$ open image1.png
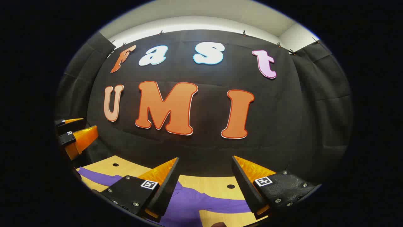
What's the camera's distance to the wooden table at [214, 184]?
52.3 cm
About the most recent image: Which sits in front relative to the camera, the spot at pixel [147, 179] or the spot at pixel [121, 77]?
The spot at pixel [147, 179]
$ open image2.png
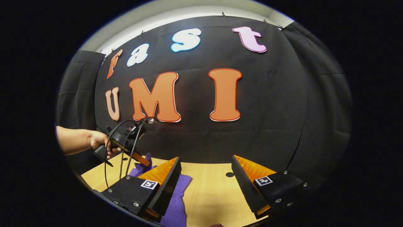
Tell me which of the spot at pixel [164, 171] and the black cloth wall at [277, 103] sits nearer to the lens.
The spot at pixel [164, 171]
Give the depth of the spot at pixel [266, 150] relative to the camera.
55.7 cm
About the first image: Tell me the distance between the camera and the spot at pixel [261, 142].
53.7 cm
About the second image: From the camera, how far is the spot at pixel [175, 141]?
60.3 cm
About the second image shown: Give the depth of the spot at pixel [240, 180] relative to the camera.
9.0 cm
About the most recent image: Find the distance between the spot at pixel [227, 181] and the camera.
45.4 cm
